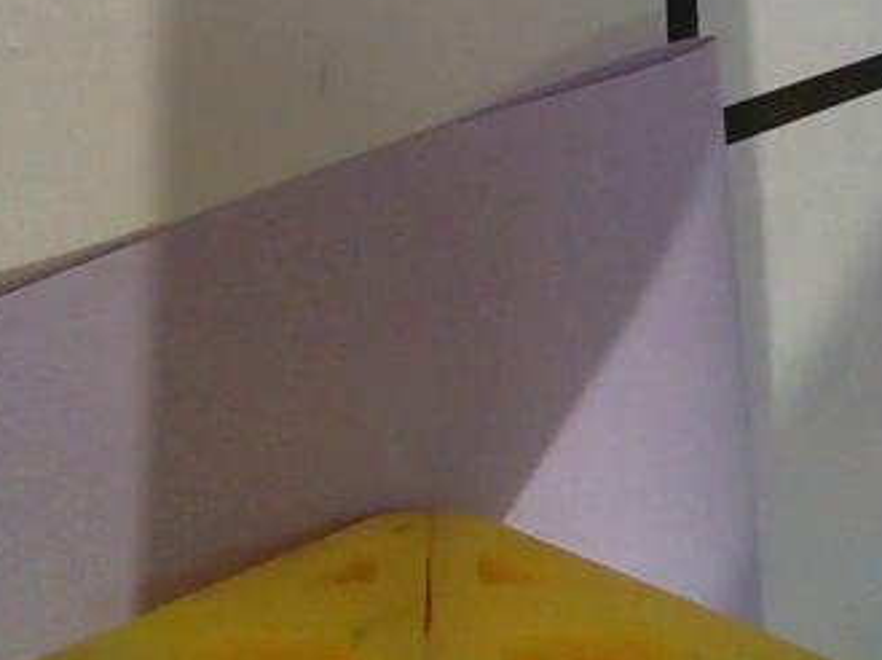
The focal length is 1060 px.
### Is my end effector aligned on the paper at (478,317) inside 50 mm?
yes

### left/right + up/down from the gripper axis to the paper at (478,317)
In the gripper's frame, pointing the fingers straight at the paper at (478,317) calls for a shift of 0.2 in to the right and 0.8 in up.

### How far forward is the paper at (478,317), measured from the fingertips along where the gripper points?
For the fingertips to be even with the paper at (478,317), the arm must advance 0.3 in.

